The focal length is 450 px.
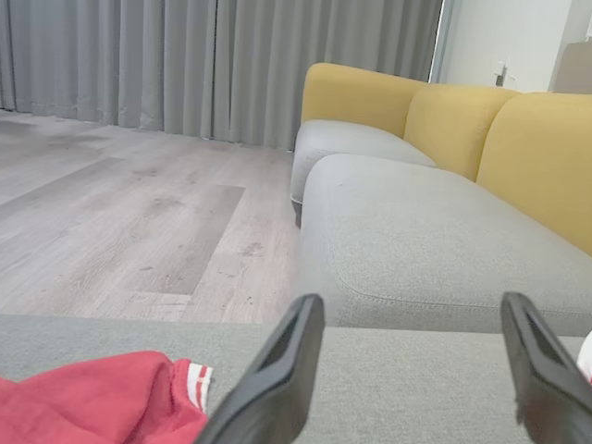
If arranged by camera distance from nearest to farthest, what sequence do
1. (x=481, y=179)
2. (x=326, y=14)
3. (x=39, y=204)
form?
(x=481, y=179) → (x=39, y=204) → (x=326, y=14)

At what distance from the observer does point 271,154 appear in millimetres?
3352

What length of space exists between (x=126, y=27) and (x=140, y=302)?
2.804 metres

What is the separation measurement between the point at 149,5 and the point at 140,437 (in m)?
3.608

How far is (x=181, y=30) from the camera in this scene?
11.326 ft

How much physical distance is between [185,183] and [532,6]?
5.817 feet

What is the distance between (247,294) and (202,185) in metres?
1.159

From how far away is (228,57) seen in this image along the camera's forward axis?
137.76 inches

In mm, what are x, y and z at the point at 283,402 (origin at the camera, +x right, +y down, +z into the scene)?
(-2, 30, 75)

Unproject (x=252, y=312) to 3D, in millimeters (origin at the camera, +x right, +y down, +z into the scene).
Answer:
(-104, 226, 1168)

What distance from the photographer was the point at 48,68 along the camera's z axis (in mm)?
3524

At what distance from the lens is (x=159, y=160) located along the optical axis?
2716mm

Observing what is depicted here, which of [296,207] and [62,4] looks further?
[62,4]

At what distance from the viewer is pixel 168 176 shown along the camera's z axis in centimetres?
241.8

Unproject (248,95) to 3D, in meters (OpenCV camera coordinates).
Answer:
(-0.318, -0.905, 3.565)

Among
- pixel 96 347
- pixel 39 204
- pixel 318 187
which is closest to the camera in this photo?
pixel 96 347

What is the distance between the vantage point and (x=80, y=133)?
10.347ft

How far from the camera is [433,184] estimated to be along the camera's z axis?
1172 mm

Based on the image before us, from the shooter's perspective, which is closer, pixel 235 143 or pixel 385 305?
pixel 385 305

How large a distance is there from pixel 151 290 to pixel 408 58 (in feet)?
9.498

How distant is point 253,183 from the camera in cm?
248.3

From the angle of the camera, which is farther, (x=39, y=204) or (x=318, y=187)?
(x=39, y=204)

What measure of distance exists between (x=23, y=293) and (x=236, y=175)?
1512 mm
